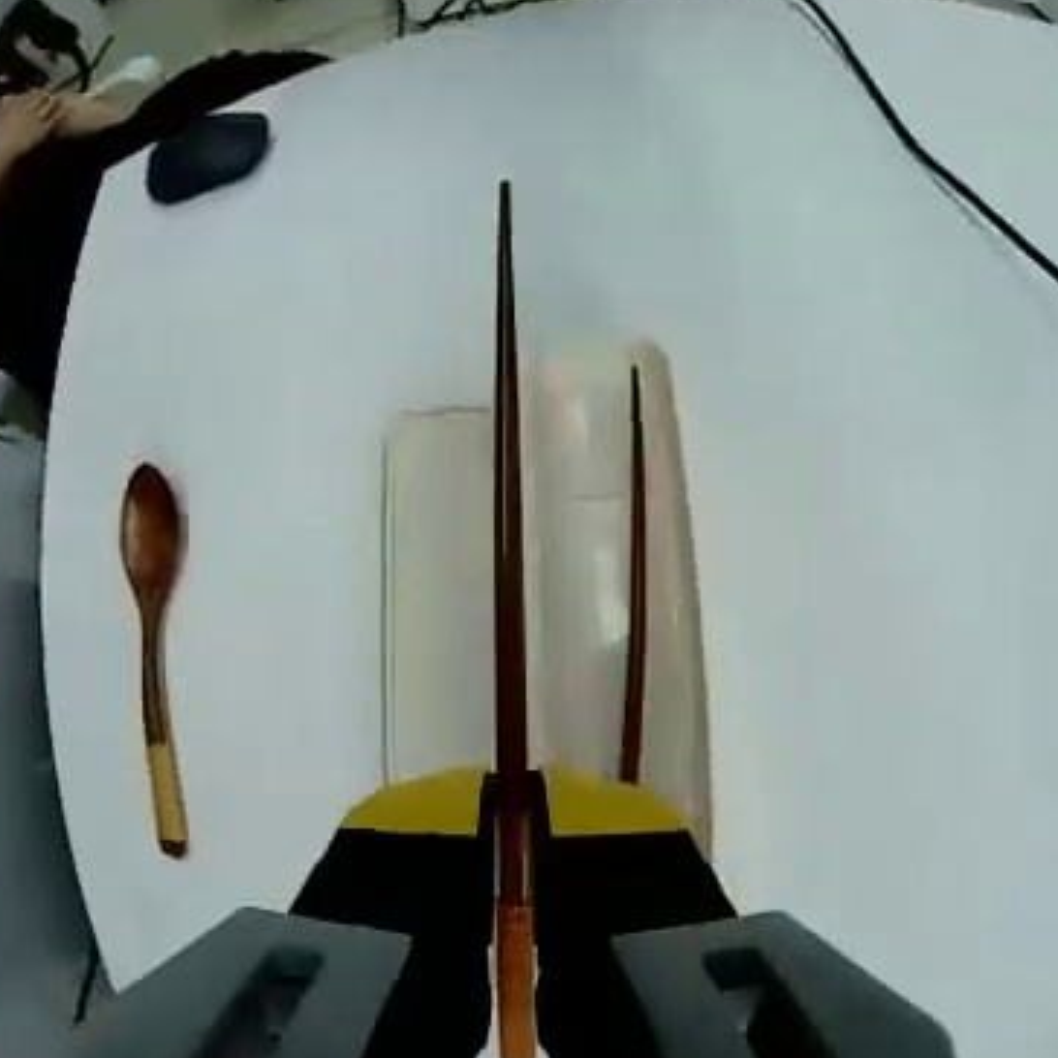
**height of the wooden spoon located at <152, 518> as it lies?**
~1.8 cm

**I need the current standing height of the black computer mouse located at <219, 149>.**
~2.9 cm

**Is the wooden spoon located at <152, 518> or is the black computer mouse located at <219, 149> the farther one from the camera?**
The black computer mouse

